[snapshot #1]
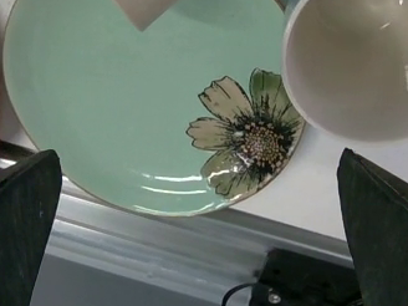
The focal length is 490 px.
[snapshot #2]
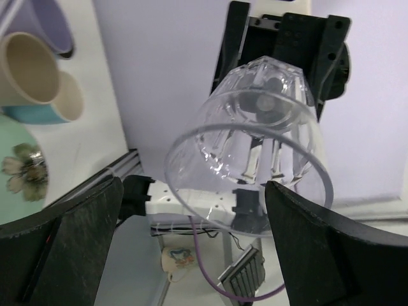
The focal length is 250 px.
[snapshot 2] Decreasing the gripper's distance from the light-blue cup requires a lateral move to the left.
